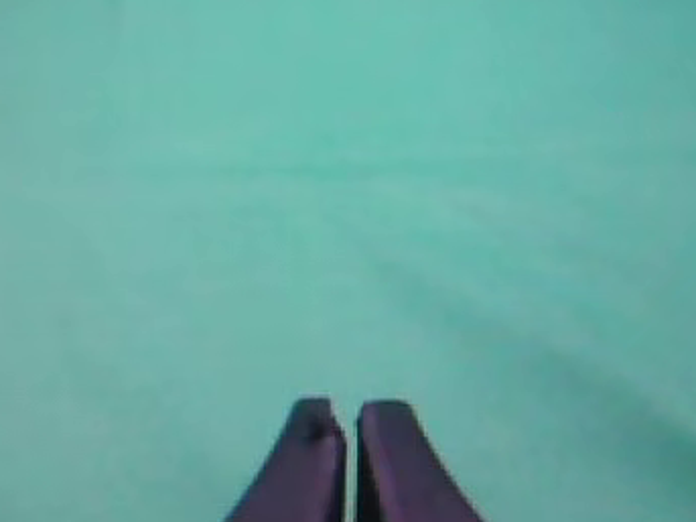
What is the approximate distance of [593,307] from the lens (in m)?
0.33

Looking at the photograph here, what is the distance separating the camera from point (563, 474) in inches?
11.03

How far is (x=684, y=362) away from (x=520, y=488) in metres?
0.07

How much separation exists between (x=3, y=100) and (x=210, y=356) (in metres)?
0.20

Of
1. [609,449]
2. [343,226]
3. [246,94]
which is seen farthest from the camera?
[246,94]

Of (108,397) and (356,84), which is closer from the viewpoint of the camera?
(108,397)

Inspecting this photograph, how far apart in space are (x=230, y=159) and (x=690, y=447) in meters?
0.21

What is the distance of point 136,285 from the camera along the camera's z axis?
13.68 inches

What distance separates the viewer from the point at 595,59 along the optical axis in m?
0.44

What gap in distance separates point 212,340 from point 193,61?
0.18 meters

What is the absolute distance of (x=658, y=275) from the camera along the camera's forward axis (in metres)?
0.34

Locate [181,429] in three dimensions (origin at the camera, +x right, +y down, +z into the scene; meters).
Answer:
(-0.049, 0.049, 0.299)

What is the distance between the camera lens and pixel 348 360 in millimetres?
316

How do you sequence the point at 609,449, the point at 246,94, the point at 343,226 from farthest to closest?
the point at 246,94, the point at 343,226, the point at 609,449

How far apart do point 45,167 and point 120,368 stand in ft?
0.40

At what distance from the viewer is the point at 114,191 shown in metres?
0.39

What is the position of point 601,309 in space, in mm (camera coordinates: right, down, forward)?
(82, 16, 326)

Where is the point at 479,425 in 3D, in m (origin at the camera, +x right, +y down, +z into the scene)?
(0.038, 0.047, 0.294)

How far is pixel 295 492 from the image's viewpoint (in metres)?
0.09

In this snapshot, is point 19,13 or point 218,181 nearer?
point 218,181

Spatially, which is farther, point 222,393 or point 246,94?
point 246,94

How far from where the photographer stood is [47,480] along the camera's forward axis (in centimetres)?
28.8

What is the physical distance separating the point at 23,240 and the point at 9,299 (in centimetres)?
3.1
